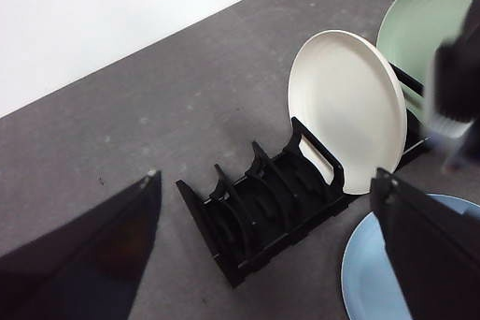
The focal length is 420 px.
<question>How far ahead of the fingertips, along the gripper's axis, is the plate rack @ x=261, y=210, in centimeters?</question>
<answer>Approx. 34.8 centimeters.</answer>
